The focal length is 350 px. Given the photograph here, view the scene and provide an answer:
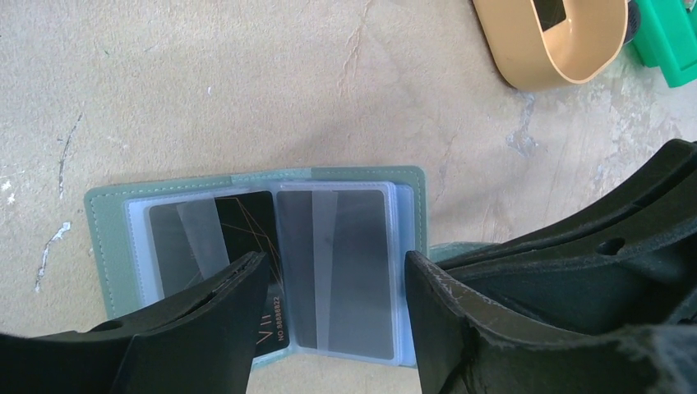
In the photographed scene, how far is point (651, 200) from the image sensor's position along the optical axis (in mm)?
124

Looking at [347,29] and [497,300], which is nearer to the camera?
[497,300]

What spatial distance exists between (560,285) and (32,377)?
14.8 cm

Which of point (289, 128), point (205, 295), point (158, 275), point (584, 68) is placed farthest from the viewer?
point (584, 68)

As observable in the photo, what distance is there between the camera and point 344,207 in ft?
0.516

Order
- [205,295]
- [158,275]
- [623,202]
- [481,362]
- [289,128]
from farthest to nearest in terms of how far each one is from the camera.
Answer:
[289,128], [158,275], [623,202], [205,295], [481,362]

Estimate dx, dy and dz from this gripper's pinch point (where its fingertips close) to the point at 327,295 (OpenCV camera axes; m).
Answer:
(-0.005, 0.020, 0.021)

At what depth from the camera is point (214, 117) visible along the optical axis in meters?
0.171

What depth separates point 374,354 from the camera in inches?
6.70

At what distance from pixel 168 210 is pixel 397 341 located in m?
0.120

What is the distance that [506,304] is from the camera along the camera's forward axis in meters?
0.143

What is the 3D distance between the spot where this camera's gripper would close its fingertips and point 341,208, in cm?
2.4

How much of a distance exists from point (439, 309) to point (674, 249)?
83mm

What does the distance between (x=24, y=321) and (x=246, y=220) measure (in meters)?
0.097

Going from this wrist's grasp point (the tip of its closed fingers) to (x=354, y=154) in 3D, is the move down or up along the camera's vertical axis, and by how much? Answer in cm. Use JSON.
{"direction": "up", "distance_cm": 5.2}

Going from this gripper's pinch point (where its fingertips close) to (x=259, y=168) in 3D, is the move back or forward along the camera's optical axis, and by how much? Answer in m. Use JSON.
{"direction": "forward", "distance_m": 0.034}

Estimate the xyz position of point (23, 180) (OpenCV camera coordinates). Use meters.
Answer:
(-0.132, -0.008, 0.140)

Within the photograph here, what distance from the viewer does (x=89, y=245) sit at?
0.151 meters

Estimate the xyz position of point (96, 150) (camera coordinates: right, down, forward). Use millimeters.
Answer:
(-110, -21, 150)

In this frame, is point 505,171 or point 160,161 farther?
point 505,171

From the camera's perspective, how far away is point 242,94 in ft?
0.577

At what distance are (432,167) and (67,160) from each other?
193 millimetres

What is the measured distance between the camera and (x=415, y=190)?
0.154m

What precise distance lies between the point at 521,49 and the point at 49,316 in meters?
0.286

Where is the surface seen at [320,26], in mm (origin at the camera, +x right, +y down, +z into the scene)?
(-18, -95, 191)

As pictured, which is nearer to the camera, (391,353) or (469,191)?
(391,353)

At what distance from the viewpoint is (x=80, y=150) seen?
0.147 metres
